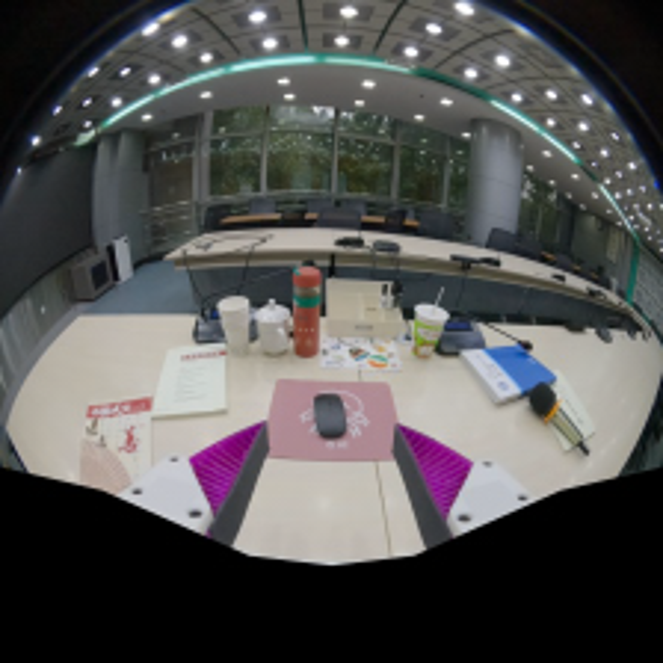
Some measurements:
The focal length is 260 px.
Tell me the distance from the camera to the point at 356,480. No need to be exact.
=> 38 cm
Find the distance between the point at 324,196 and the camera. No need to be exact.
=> 460 cm
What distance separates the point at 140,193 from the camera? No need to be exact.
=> 337 cm
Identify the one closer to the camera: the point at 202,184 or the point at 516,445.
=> The point at 516,445
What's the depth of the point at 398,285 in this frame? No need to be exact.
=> 74 cm
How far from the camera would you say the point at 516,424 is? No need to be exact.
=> 46 cm
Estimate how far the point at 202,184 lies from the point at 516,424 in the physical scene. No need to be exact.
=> 542 cm
